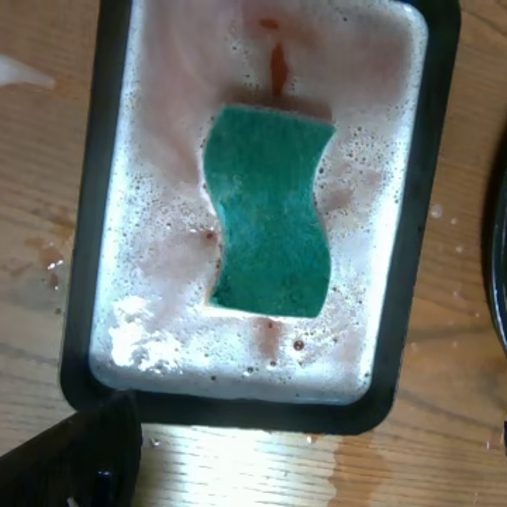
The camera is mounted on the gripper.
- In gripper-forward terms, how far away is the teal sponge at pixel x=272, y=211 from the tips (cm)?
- 17.1 cm more.
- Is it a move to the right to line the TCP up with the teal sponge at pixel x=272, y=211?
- no
